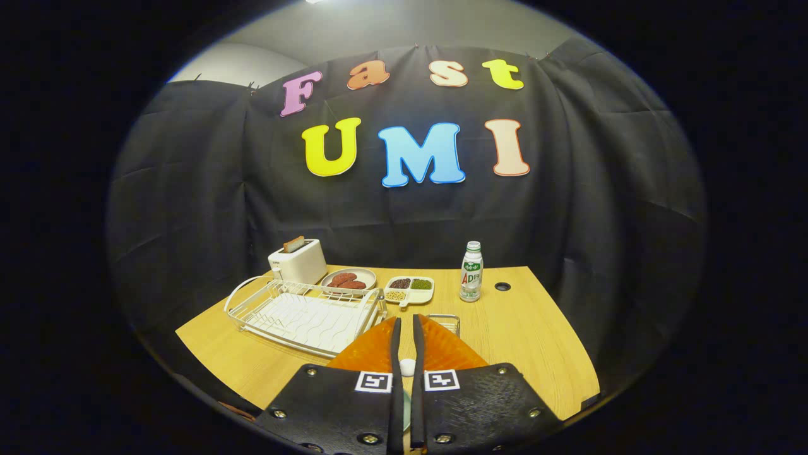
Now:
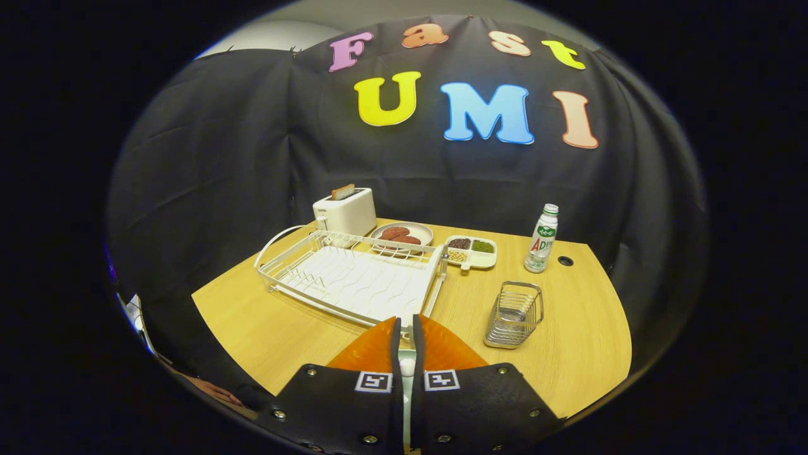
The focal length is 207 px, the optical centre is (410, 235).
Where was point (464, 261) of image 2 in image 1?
[403, 299]
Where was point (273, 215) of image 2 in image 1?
[234, 264]
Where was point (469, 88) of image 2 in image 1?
[405, 131]
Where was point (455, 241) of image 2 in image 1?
[396, 282]
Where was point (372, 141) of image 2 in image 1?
[319, 191]
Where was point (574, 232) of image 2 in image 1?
[514, 256]
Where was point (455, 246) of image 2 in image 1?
[396, 286]
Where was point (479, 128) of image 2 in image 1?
[413, 172]
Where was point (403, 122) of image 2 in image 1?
[346, 172]
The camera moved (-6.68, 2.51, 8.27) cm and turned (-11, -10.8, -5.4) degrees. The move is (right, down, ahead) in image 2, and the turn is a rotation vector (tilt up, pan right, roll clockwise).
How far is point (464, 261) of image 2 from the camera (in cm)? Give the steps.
Match in image 1: (403, 299)
Lens distortion: too large to triangulate
Estimated depth ≈ 52.4 cm
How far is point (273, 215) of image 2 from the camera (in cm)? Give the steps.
Match in image 1: (234, 264)
Lens distortion: too large to triangulate
Estimated depth ≈ 89.7 cm
